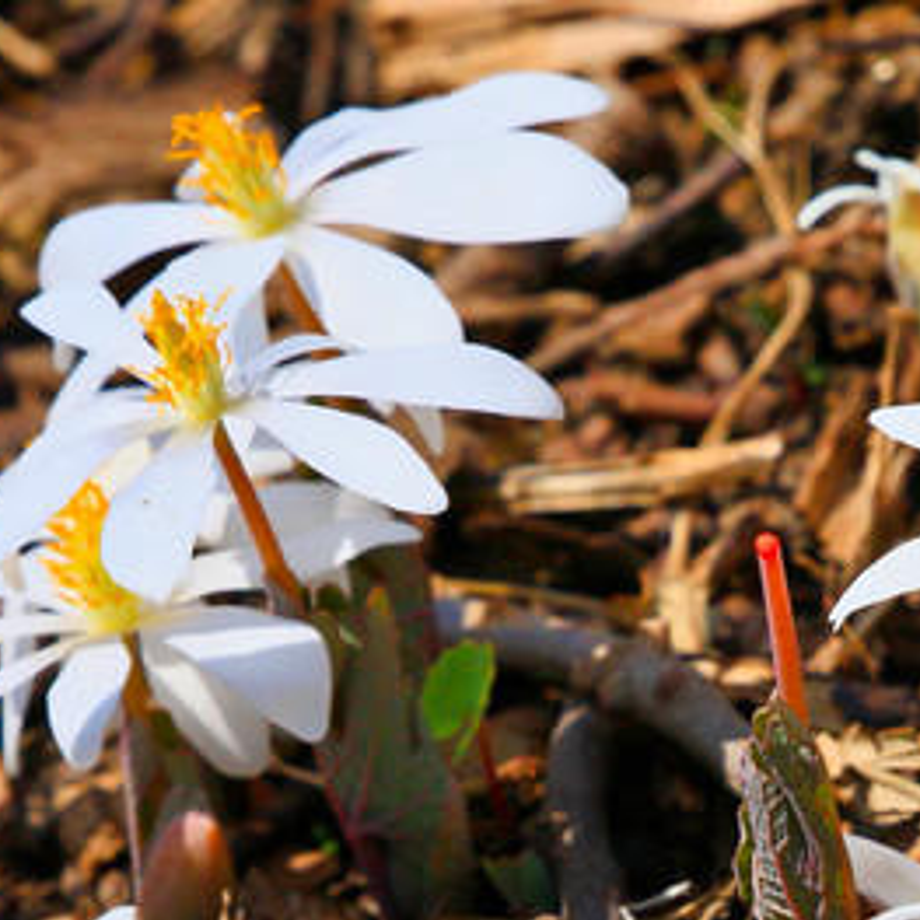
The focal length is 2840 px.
The flower stem seen at (781, 627) lies at roughly 18.8 cm from the camera.
The green leaf seen at (806, 893) lies at roughly 19.1 cm from the camera.
Pixel (470, 211) lies at roughly 21.3 cm from the camera.
